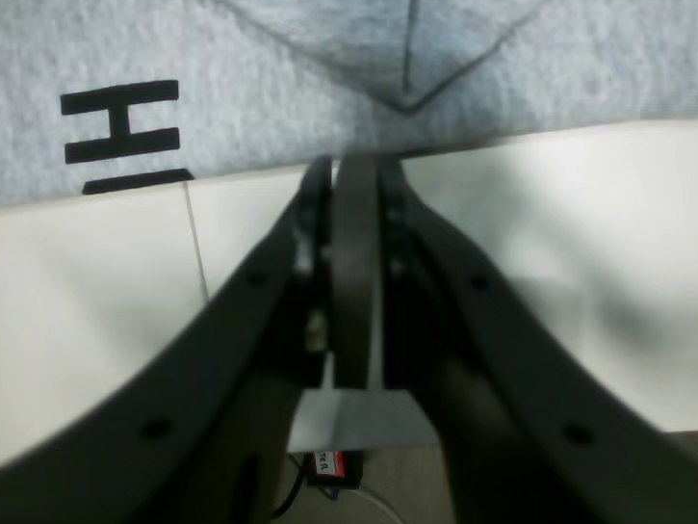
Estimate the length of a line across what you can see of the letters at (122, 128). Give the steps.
Physical size: about 1.8 cm
Edges: (117, 86), (126, 155)
Size in the image = sqrt((126 - 117)^2 + (155 - 86)^2) = 70 px
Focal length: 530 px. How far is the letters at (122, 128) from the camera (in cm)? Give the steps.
Distance = focal length * physical size / size in the image = 530 * 1.8 / 70 = 13.6 cm
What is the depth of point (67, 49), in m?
0.138
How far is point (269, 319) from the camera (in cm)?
7.5
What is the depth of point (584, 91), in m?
0.121
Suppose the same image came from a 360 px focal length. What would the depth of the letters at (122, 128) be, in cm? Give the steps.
Distance = focal length * physical size / size in the image = 360 * 1.8 / 70 = 9.3 cm
